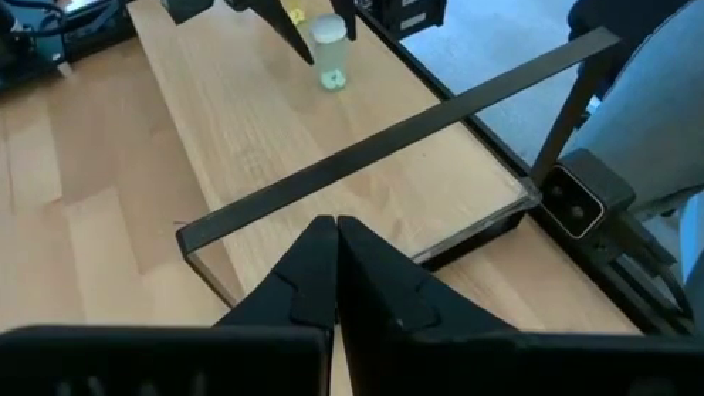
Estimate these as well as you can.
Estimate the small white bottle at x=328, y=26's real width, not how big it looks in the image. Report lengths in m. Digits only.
0.027

